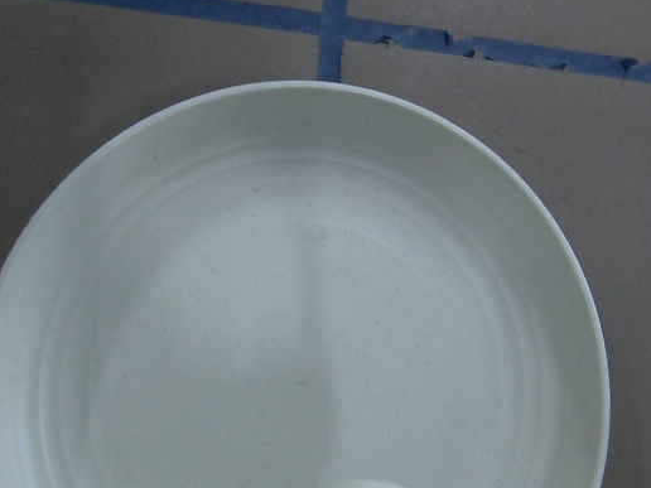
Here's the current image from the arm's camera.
the depth at the plate at pixel [172, 319] in millimetres? -> roughly 202 millimeters
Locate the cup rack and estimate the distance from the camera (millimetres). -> no cup rack in this image
